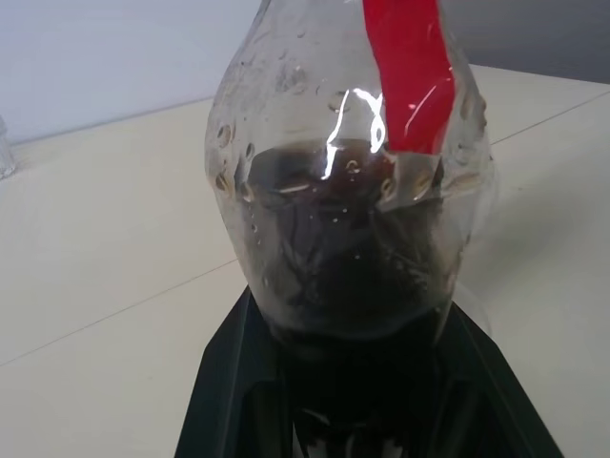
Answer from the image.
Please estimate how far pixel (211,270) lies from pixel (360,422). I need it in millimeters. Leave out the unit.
180

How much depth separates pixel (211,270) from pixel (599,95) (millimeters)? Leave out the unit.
192

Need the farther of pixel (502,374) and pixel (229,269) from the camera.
pixel (229,269)

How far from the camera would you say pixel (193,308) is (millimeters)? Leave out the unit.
208

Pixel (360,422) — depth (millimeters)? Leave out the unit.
64

